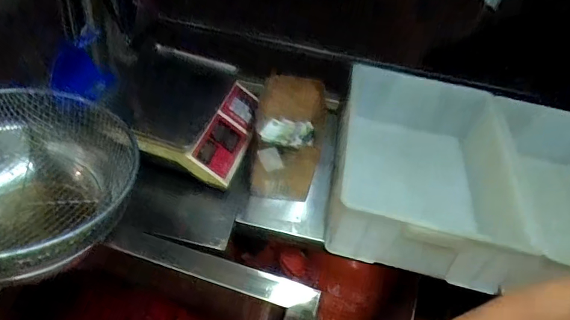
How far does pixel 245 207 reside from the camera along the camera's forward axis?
881mm

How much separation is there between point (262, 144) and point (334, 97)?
1.325ft

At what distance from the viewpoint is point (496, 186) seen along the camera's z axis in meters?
1.139

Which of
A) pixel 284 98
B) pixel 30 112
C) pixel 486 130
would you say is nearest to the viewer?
pixel 30 112

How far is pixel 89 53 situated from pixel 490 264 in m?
1.028

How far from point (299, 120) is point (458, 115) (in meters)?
0.387

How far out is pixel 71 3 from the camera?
1.038m

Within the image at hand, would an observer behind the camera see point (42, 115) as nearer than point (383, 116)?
Yes

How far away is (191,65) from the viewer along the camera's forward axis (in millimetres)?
1083

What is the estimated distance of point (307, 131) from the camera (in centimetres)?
102.7

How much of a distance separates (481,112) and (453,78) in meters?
0.208

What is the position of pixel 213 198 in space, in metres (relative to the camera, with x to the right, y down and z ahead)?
(-0.146, 0.079, 0.883)

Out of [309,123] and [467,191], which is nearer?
[309,123]

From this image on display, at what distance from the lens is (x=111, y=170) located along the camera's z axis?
736mm

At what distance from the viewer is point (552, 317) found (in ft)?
1.331

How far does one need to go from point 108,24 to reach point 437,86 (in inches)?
34.17

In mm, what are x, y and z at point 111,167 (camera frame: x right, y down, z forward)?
(-303, 13, 739)

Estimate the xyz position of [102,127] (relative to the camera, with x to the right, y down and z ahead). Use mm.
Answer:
(-332, -60, 773)

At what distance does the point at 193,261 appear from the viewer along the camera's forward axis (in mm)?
738

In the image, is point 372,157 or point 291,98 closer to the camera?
point 291,98

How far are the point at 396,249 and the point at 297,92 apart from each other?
1.328ft

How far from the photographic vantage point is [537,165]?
1109mm

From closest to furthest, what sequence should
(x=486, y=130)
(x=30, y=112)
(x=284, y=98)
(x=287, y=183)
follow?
(x=30, y=112)
(x=287, y=183)
(x=284, y=98)
(x=486, y=130)
